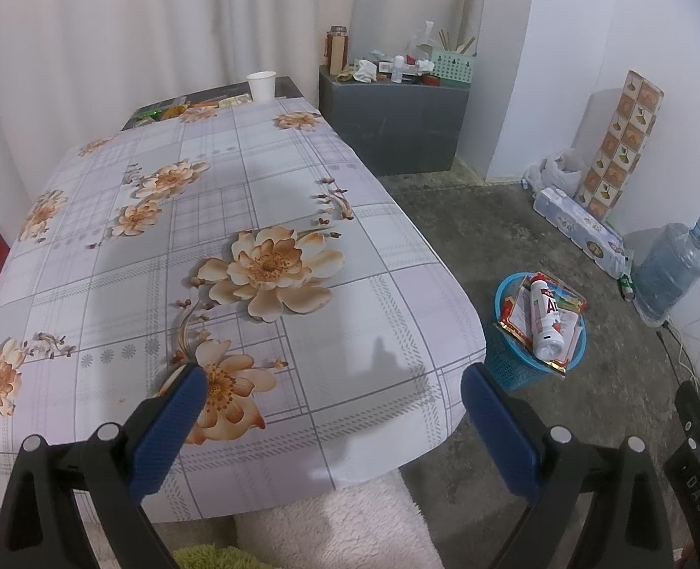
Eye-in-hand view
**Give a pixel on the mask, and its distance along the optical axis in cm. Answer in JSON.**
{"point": null, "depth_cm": null}

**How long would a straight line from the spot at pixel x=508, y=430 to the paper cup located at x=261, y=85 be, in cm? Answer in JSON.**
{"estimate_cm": 81.8}

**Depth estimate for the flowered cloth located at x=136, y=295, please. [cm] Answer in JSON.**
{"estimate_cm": 25.3}

